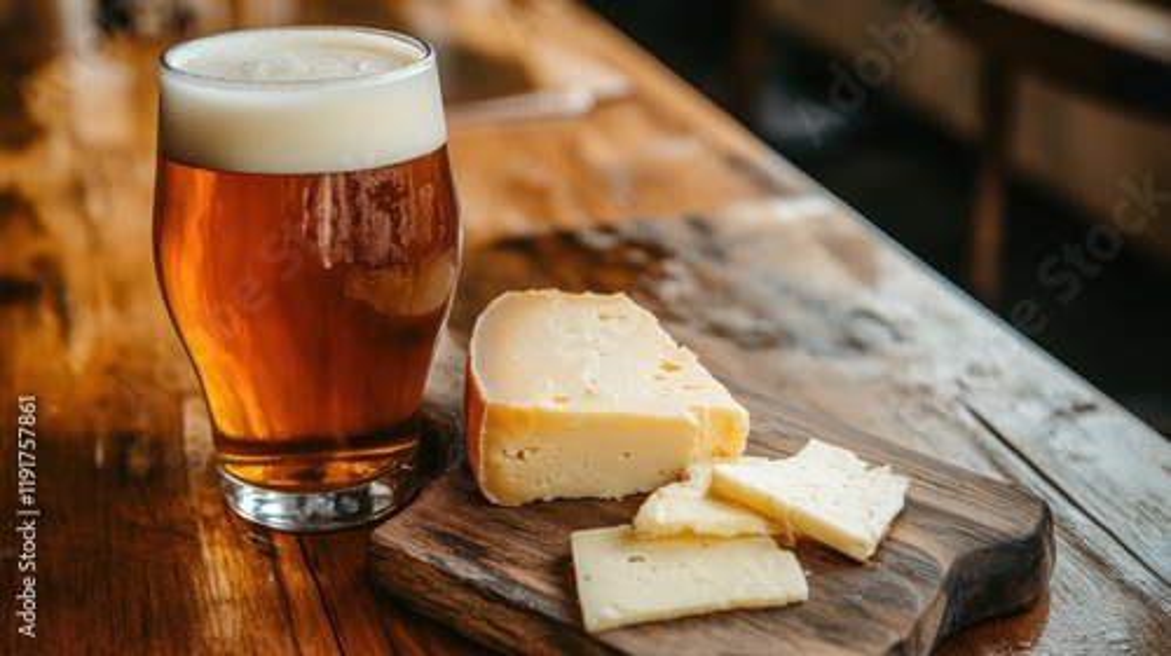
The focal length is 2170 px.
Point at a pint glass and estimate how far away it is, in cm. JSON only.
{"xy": [305, 258], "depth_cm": 62.0}
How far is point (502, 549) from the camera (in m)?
0.60
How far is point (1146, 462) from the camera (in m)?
0.69
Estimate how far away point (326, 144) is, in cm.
61.8
